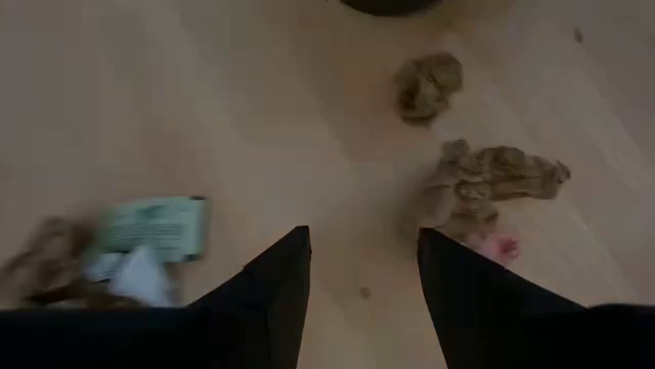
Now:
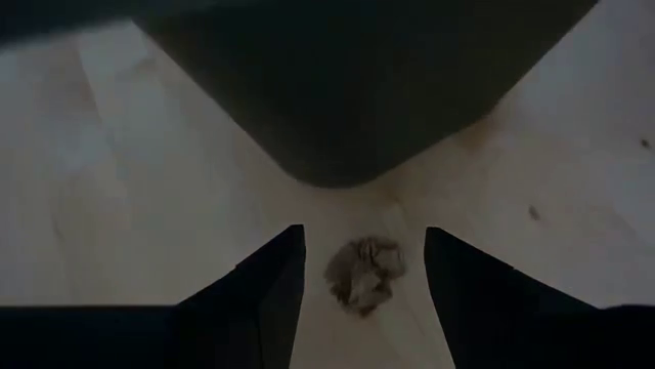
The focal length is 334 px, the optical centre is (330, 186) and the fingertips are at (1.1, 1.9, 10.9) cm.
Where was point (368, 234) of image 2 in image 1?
[428, 53]
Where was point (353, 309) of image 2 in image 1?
[408, 120]
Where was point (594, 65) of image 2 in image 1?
out of view
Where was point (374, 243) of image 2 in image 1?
[433, 61]
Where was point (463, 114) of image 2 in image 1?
out of view
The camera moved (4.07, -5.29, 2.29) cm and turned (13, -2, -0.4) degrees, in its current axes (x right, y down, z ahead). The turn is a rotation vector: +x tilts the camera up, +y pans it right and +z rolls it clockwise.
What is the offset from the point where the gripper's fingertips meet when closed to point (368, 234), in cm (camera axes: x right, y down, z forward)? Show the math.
In image 1: (428, 53)
Lens distortion: small
Without the rotation = (428, 53) rotated by (-13, 2, 0.4) degrees = (435, 135)
Shift in y = 135 - 234 = -99 px
Pixels from centre = 135 - 186 = -51 px
Depth = (focal length × move down - pixels from centre × move ahead) / shift = (334 × (-5.29) - (-51) × 2.29) / (-99) = (-1766.86 - (-116.79)) / (-99) = -1650.07 / (-99) = 16.7 cm
Right of the camera = (x - centre x) × depth / focal length = (368 - 330) × 16.7 / 334 = 1.9 cm
Down from the camera = (y - centre y) × depth / focal length = (234 - 186) × 16.7 / 334 = 2.4 cm
Offset = (right, down, depth) - fingertips = (1.9, 2.4, 16.7) - (1.1, 1.9, 10.9) = (0.8, 0.5, 5.8) cm
Between the fingers? no
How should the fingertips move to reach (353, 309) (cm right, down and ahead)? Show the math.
In image 1: (408, 120)
Lens distortion: small
Without the rotation = (408, 120) rotated by (-13, 2, 0.4) degrees = (419, 197)
Shift in y = 197 - 309 = -112 px
Pixels from centre = 197 - 186 = 11 px
Depth = (focal length × move down - pixels from centre × move ahead) / shift = (334 × (-5.29) - 11 × 2.29) / (-112) = (-1766.86 - 25.19) / (-112) = -1792.05 / (-112) = 16.0 cm
Right of the camera = (x - centre x) × depth / focal length = (353 - 330) × 16.0 / 334 = 1.1 cm
Down from the camera = (y - centre y) × depth / focal length = (309 - 186) × 16.0 / 334 = 5.9 cm
Offset = (right, down, depth) - fingertips = (1.1, 5.9, 16.0) - (1.1, 1.9, 10.9) = (0.0, 4.0, 5.1) cm
Between the fingers? no
